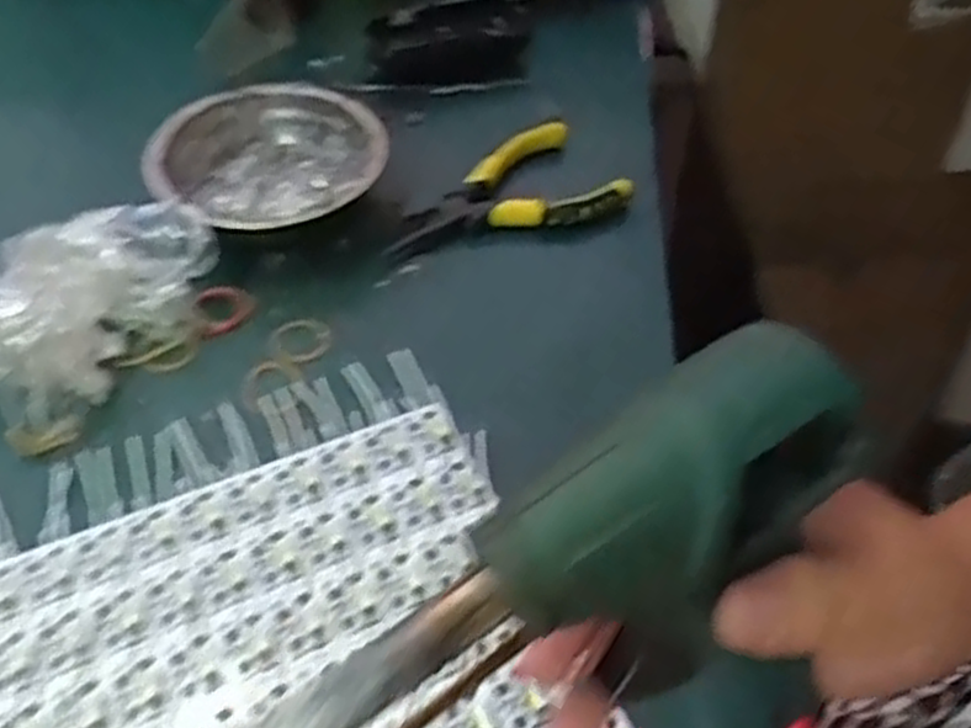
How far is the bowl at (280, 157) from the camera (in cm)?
55.0
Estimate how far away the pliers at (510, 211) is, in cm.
54.8
